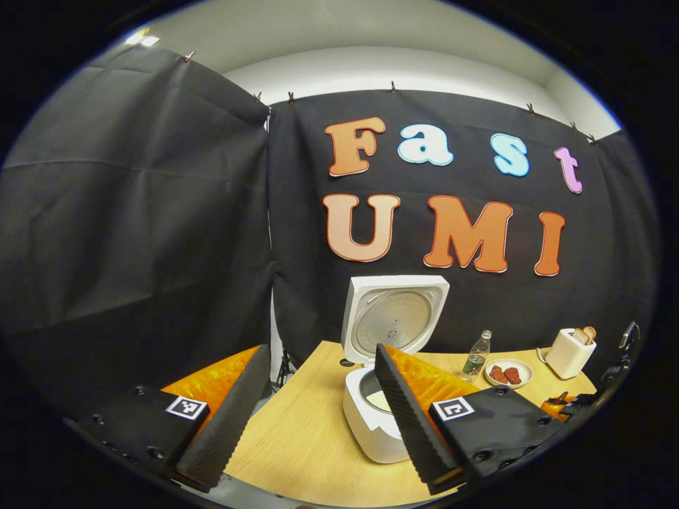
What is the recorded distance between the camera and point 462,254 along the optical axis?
78.5 centimetres

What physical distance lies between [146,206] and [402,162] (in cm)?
90.9

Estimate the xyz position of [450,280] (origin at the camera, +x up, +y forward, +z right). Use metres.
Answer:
(-0.113, 0.810, 0.437)

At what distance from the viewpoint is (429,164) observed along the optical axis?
2.597 ft

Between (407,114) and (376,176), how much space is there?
1.246 feet

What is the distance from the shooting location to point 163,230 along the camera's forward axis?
495 millimetres

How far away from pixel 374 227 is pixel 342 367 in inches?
23.96

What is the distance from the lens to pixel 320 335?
1.062m

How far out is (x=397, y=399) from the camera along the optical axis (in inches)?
3.56

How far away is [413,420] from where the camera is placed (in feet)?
0.217

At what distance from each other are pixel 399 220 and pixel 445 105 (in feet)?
2.230

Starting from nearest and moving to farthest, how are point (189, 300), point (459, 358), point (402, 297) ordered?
1. point (402, 297)
2. point (189, 300)
3. point (459, 358)

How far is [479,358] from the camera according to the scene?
0.506 m

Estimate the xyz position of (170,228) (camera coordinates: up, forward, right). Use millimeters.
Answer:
(88, 518, -487)

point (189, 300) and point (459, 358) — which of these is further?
point (459, 358)

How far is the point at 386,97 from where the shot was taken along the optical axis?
80.1cm

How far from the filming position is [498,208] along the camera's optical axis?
2.357ft

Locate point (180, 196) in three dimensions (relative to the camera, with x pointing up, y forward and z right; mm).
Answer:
(206, 545, -479)

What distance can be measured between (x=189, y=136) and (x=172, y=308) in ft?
2.081

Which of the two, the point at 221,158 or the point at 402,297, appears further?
the point at 221,158

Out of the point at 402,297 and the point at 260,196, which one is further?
the point at 260,196

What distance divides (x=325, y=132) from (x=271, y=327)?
1.124m

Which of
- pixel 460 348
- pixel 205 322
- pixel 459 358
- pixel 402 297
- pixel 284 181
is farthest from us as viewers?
pixel 284 181
